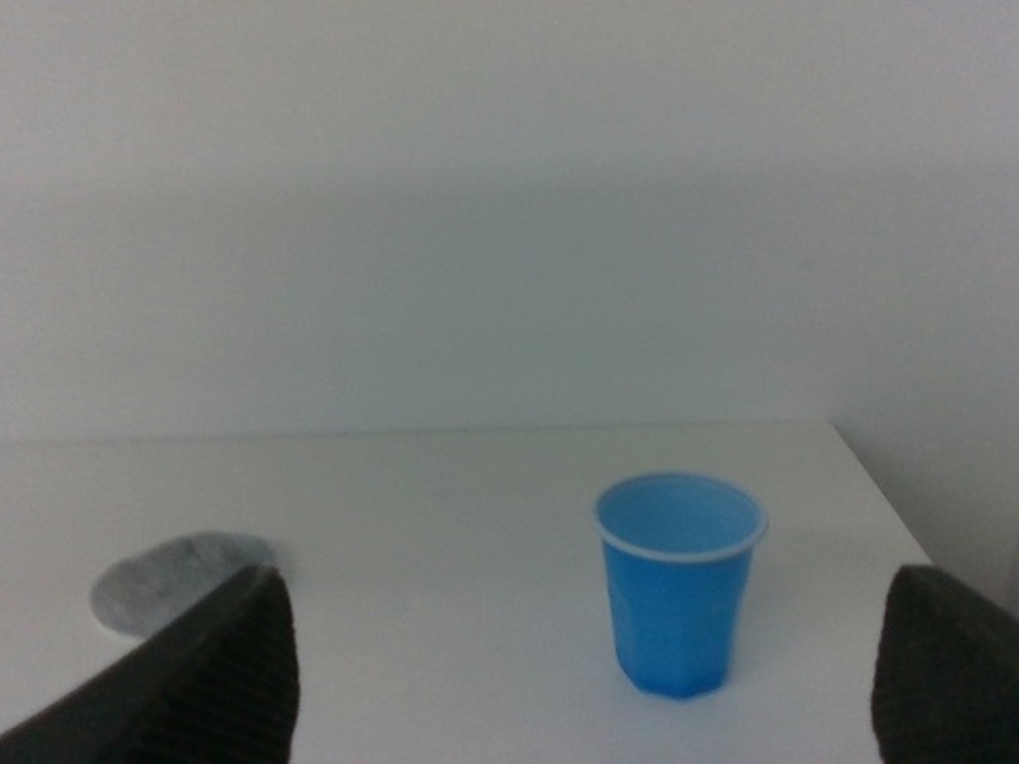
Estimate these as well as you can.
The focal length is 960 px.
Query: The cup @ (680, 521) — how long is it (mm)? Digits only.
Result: 92
